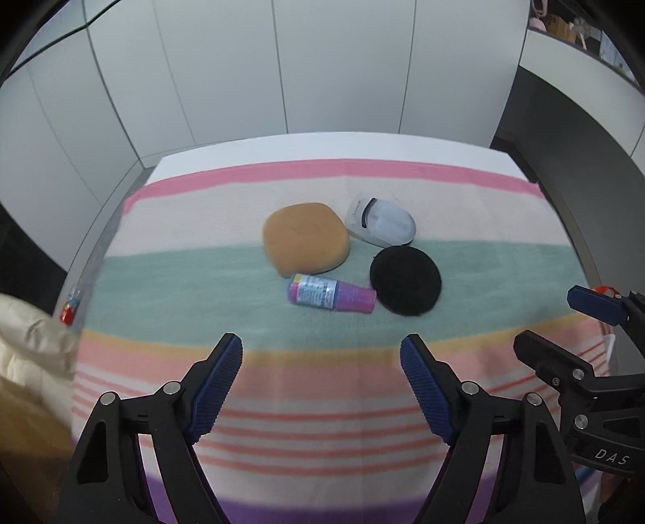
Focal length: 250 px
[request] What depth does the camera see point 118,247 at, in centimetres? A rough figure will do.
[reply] approximately 20 cm
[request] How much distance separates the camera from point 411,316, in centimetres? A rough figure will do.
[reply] approximately 16 cm
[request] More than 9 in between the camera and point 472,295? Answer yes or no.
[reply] no
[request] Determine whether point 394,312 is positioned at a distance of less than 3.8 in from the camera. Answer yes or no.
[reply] no
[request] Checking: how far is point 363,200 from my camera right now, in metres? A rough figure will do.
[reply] approximately 0.20 m
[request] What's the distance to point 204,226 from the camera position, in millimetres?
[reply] approximately 203 mm
